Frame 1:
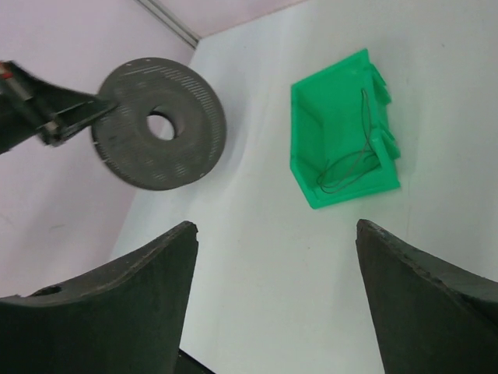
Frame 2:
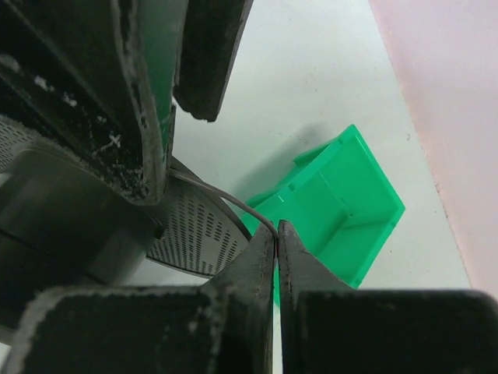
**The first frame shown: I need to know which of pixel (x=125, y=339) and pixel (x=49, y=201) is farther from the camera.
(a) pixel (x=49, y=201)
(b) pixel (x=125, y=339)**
a

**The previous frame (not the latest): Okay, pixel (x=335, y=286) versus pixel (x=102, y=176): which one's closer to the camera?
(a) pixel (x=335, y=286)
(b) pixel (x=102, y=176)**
a

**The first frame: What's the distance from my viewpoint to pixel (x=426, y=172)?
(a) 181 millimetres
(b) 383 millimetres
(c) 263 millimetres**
b

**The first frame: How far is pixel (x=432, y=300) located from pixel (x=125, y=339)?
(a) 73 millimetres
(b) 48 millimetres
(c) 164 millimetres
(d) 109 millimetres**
a

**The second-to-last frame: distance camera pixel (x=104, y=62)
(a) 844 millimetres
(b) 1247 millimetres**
a

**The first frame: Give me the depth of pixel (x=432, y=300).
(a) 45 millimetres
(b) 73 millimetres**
b

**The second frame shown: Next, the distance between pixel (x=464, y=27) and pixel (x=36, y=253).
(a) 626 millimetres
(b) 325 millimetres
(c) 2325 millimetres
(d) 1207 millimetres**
a

